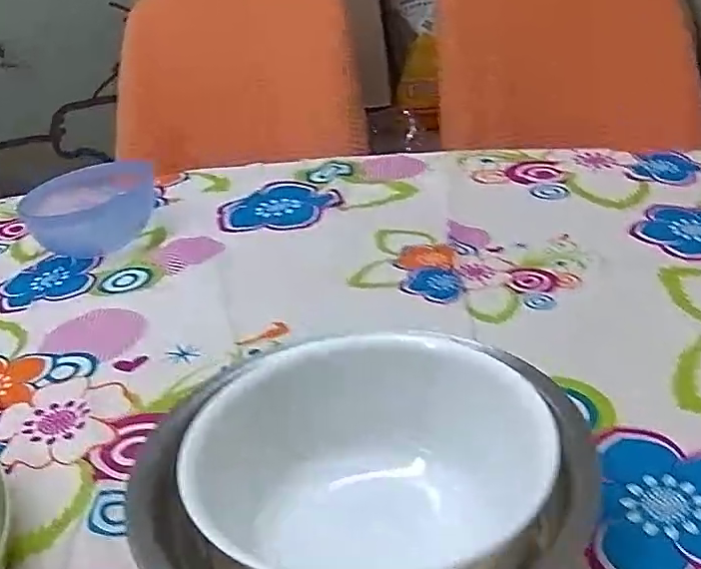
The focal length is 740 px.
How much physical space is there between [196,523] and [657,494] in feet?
0.552

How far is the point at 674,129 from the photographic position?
93.5cm

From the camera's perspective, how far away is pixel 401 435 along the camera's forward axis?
0.268m

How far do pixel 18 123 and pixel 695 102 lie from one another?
144.6 cm

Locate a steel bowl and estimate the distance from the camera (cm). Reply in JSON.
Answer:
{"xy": [158, 548], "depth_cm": 19.4}

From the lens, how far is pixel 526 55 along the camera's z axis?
953 millimetres

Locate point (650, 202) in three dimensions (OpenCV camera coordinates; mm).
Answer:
(205, -61, 478)

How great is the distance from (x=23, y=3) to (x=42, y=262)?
127.8 cm

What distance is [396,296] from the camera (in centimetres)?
39.7

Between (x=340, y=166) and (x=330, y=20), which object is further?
(x=330, y=20)

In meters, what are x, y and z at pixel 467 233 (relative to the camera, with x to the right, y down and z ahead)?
(0.073, -0.033, 0.460)

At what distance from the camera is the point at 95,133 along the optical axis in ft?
5.381

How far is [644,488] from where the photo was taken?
256 millimetres

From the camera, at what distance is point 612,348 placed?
1.103 ft

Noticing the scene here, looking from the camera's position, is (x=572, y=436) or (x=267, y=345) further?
(x=267, y=345)

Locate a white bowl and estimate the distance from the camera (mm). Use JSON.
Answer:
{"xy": [367, 458], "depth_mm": 274}

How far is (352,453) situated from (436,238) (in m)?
0.209

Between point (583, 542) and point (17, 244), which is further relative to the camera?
point (17, 244)

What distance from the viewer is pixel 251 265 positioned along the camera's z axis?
0.451 metres
